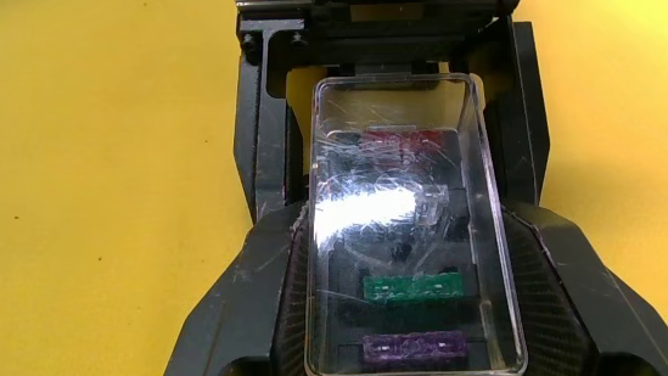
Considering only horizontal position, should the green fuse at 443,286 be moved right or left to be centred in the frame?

Left

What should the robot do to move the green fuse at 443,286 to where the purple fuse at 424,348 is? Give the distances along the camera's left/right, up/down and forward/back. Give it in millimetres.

4mm left, then 8mm down, then 6mm back

